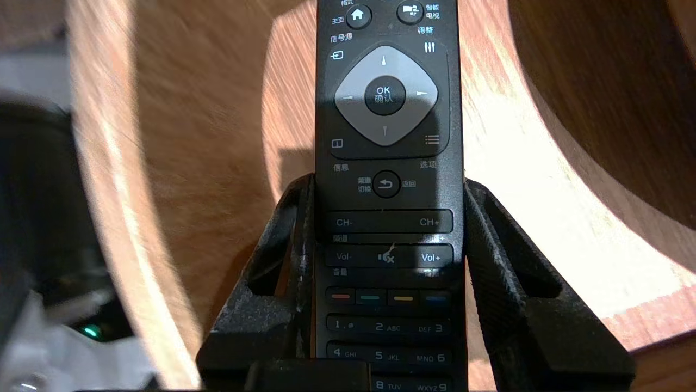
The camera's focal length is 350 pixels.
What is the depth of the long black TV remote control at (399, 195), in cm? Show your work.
Physical span ≈ 3.9 cm
Edges: (316, 195), (463, 195)
Span in the image = 463 - 316 = 147 px
Depth = focal length × physical span / span in the image = 350 × 3.9 / 147 = 9.3 cm
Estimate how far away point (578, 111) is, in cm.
17.8
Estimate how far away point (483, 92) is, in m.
0.183
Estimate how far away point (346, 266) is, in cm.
9.4
